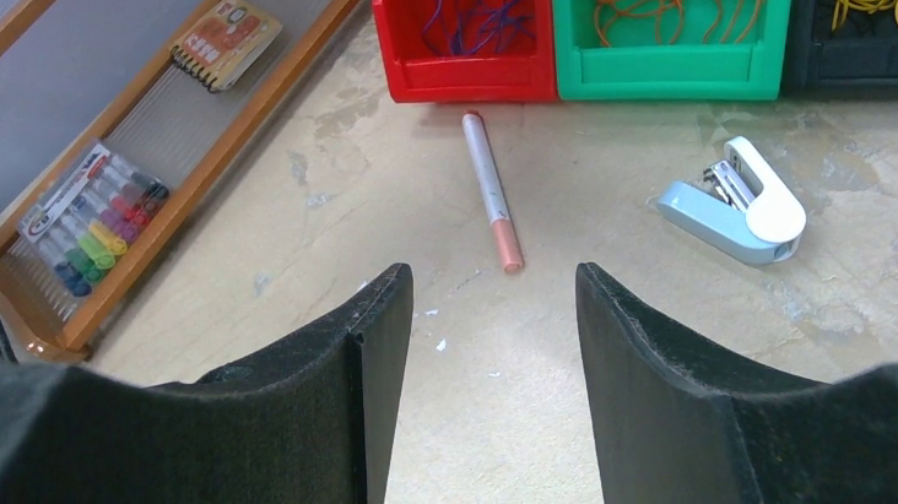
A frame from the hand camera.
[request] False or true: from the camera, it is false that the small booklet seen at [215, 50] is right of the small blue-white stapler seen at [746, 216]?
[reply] true
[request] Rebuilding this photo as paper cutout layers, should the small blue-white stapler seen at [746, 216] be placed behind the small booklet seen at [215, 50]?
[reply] no
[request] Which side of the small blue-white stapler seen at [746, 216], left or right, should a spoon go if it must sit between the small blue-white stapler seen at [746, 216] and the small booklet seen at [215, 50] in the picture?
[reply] left
